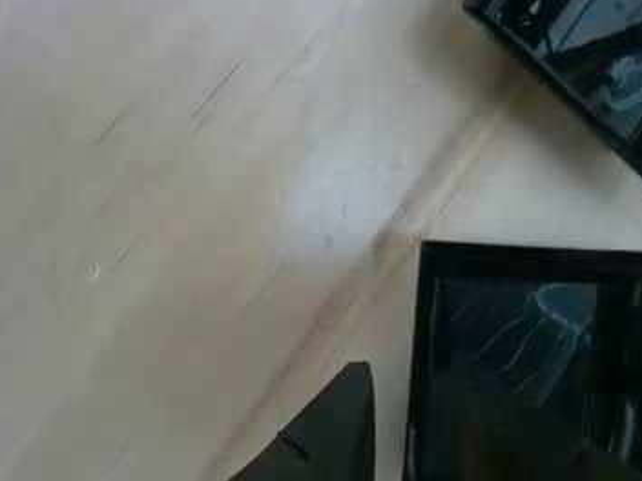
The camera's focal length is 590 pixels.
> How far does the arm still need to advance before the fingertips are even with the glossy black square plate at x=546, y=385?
2.2 cm along the approach axis.
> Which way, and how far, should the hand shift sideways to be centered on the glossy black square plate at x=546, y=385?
3.0 cm to the right or so.
